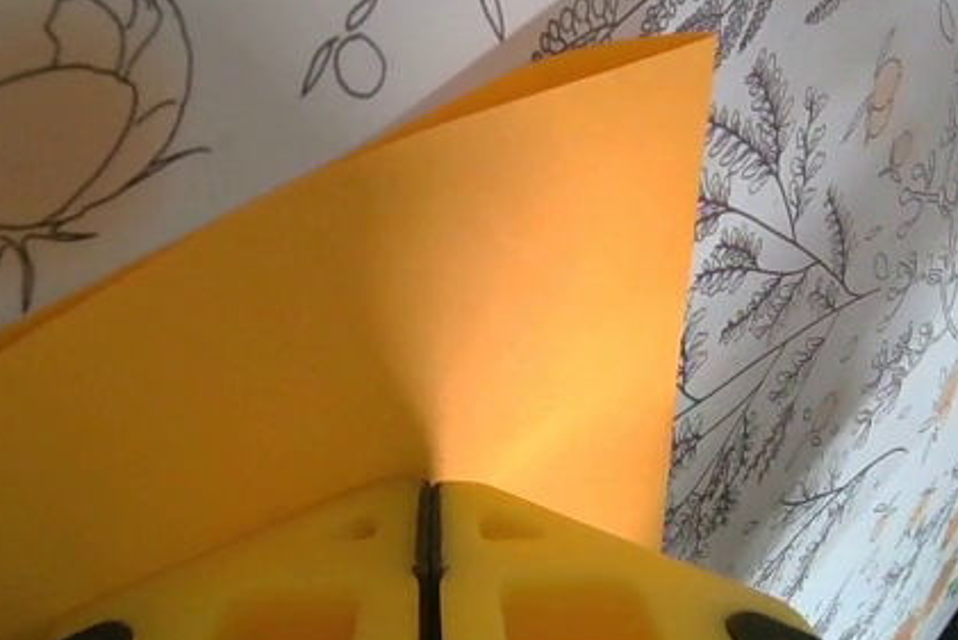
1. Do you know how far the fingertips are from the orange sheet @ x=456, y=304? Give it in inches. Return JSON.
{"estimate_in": 1.0}
